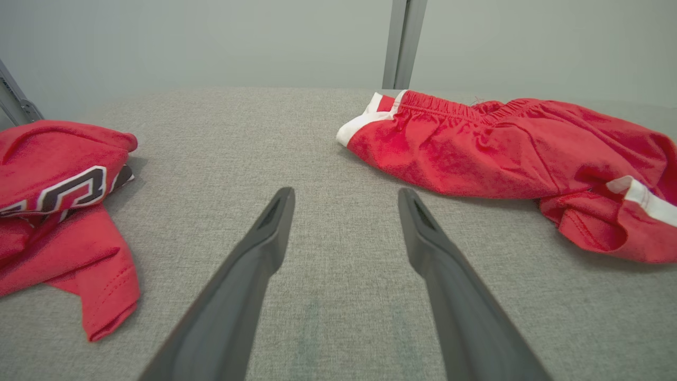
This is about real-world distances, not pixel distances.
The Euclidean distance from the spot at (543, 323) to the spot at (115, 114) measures 475 mm.
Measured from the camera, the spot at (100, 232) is 157 mm away.
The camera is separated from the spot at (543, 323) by 146 mm.
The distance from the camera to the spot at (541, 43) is 637 mm.
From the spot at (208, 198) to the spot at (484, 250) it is 210 mm.
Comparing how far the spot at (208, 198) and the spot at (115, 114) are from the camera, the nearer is the spot at (208, 198).
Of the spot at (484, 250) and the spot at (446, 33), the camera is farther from the spot at (446, 33).
